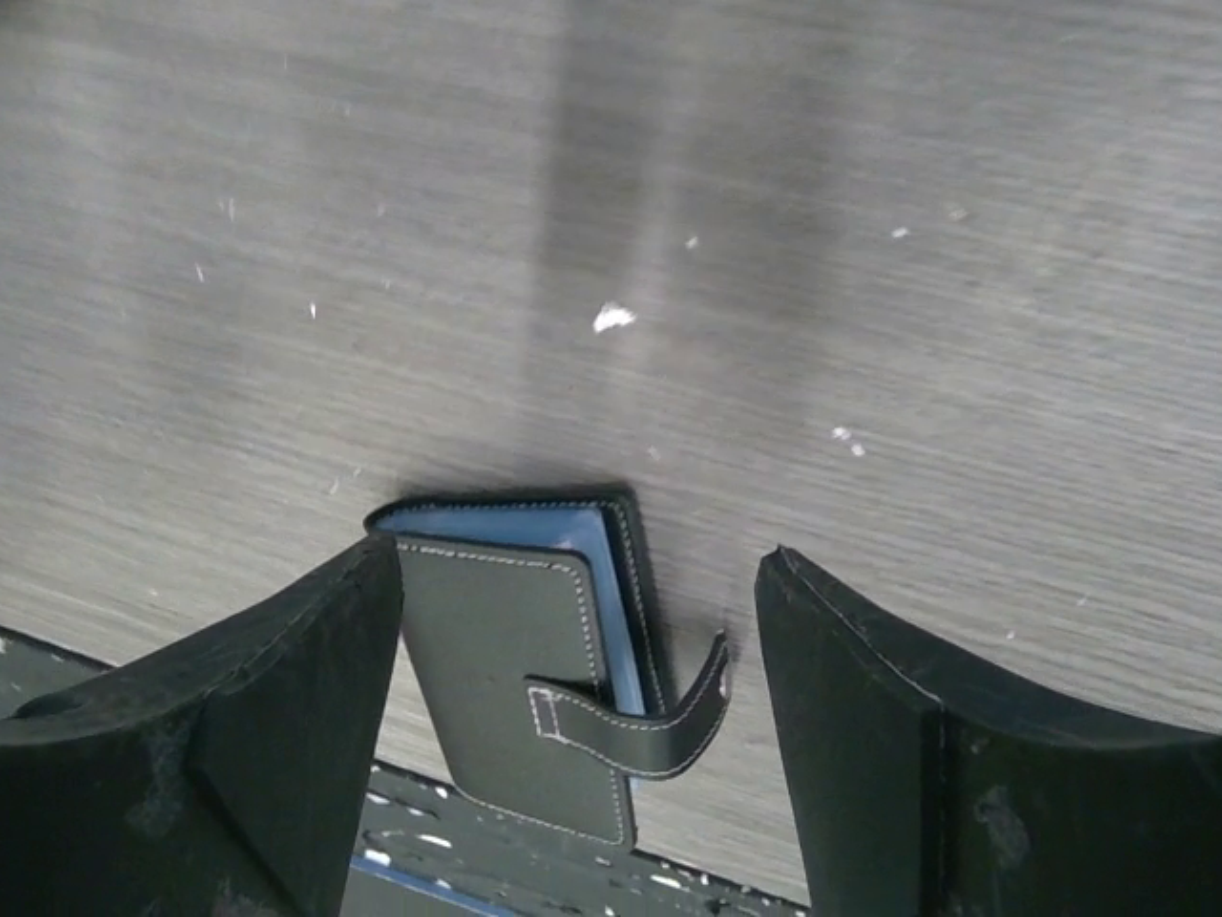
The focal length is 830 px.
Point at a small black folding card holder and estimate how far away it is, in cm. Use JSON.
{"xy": [564, 717], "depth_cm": 22.6}
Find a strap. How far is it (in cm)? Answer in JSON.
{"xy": [648, 746], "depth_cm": 21.1}
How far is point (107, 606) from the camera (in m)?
0.304
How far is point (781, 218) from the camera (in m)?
0.181
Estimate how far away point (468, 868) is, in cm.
32.3
